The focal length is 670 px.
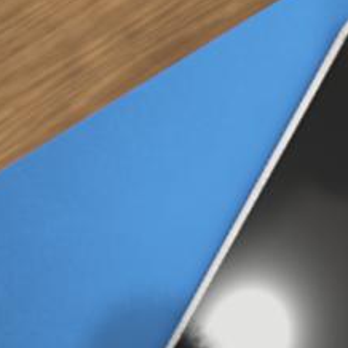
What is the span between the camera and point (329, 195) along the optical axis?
0.210 m

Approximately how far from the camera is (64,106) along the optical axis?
4.094 ft

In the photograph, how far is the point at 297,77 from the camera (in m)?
0.211

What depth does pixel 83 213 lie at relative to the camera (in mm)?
241
